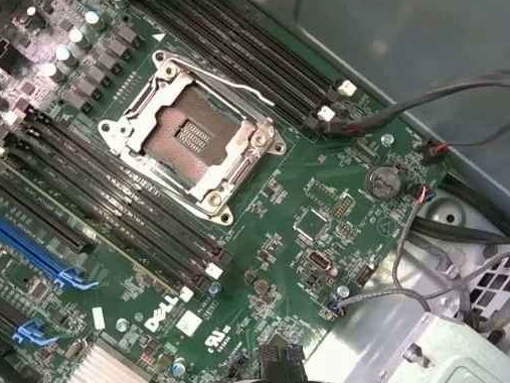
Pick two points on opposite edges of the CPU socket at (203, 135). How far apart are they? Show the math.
Real span: about 8.4 cm
Endpoints: (142, 90), (251, 171)
Span in pixels = sqrt((251 - 142)^2 + (171 - 90)^2) = 136 px
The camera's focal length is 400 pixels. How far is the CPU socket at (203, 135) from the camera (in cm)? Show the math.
Depth = focal length * real span / span in pixels = 400 * 8.4 / 136 = 24.7 cm
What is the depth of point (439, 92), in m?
0.17
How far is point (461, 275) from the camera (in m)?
0.27
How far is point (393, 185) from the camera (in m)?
0.25
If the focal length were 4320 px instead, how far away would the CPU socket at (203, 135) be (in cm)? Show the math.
Depth = focal length * real span / span in pixels = 4320 * 8.4 / 136 = 266.8 cm
